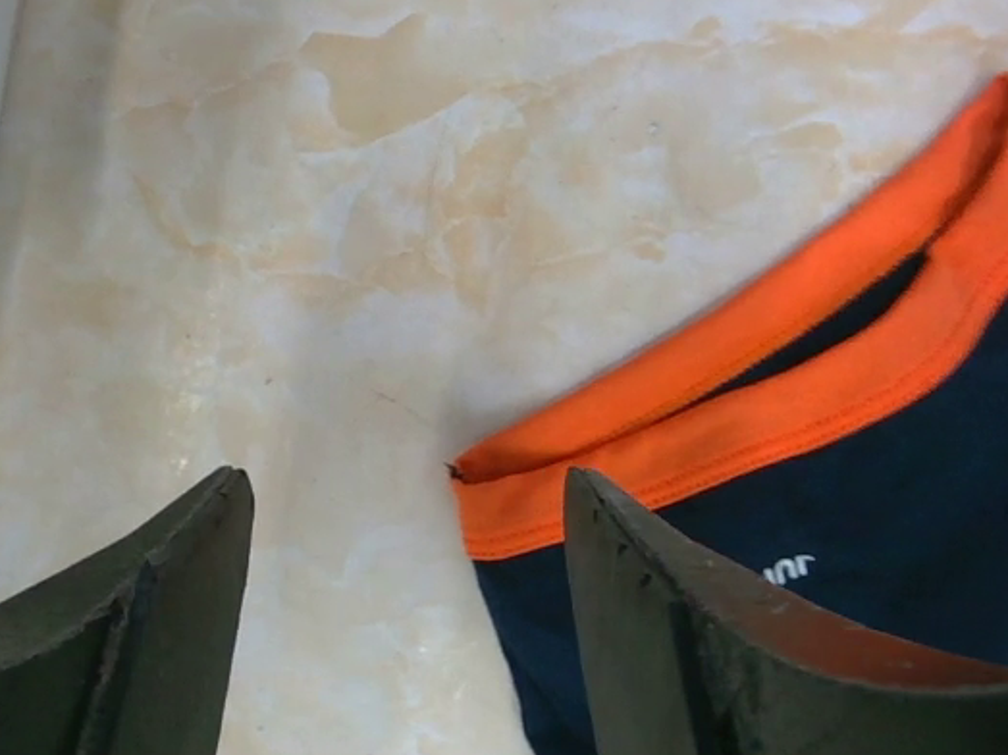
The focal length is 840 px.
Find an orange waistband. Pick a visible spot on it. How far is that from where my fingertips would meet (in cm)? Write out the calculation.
Where the fingertips would meet: pixel (405, 492), depth ≈ 14.9 cm
Orange waistband: pixel (983, 199), depth ≈ 18.6 cm
Ahead = object depth − fingertip depth = 18.6 − 14.9 = 3.7 cm
Right of the fingertips ≈ 13.0 cm
Down from the fingertips ≈ -6.1 cm
Straight-line distance = √(ahead² + right² + down²) = √(3.7² + 13.0² + (-6.1)²) = 14.8 cm
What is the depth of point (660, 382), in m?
0.20
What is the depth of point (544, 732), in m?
0.21
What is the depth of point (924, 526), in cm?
19.1
